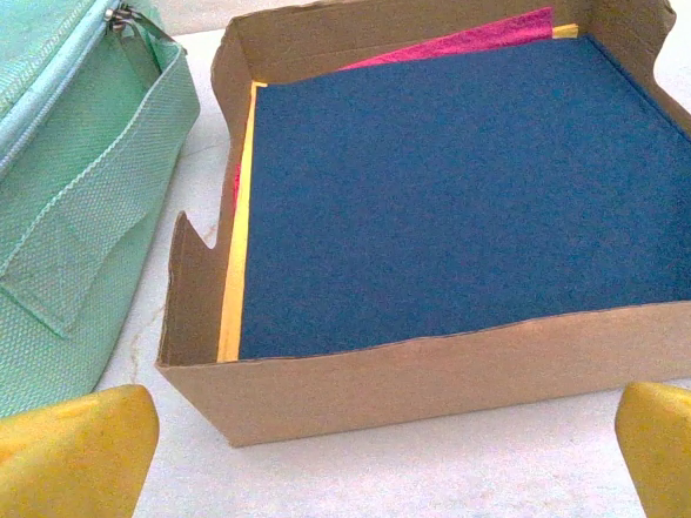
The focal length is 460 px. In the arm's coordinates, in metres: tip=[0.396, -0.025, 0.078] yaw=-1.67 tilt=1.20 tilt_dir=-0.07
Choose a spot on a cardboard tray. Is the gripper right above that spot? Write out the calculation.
Cardboard tray: at (265, 401)
Spot straight below the gripper: (399, 495)
Offset right in the image ≈ -0.035 m
Offset up in the image ≈ 0.015 m
Image right, in the arm's axes = (cos(yaw), sin(yaw)) = (cos(-1.67), sin(-1.67)) = (-0.099, -0.995)
Image up, in the arm's axes = (-sin(yaw), cos(yaw)) = (0.995, -0.099)
Move = offset right · image right + offset up · image up = -0.035 · (-0.099, -0.995) + 0.015 · (0.995, -0.099) = (0.018, 0.033) m
Target = tip + move = (0.396, -0.025) + (0.018, 0.033) = (0.414, 0.008) m
Distance to move = √(0.018² + 0.033²) = 0.038 m
Lined up (within 0.02 m)? 0.038 ≥ 0.02, so no
